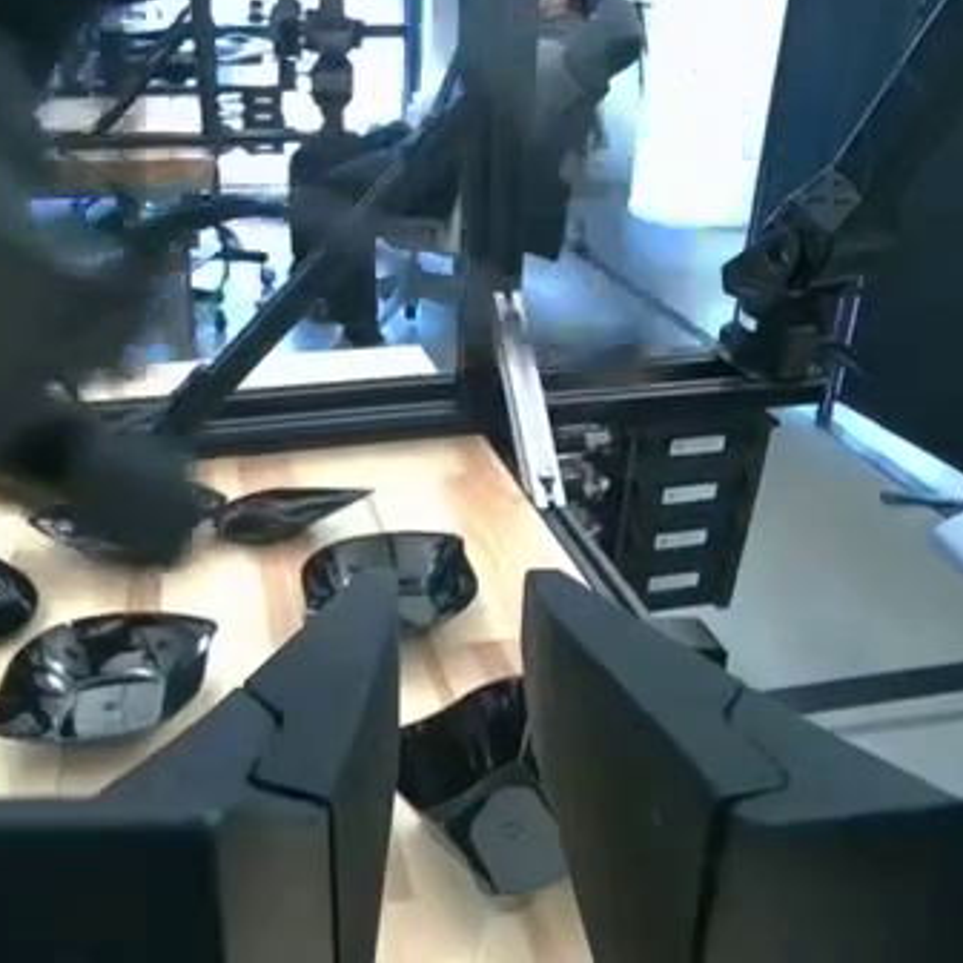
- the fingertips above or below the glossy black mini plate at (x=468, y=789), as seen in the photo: Above
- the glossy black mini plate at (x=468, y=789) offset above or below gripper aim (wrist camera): 203 millimeters down
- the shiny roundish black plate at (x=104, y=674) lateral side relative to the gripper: Left
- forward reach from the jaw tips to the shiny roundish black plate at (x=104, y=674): 260 millimeters
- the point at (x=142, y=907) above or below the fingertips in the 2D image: Below
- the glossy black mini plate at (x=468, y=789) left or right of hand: Right
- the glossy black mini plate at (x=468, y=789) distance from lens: 381 millimeters
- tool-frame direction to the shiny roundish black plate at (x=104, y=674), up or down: Down
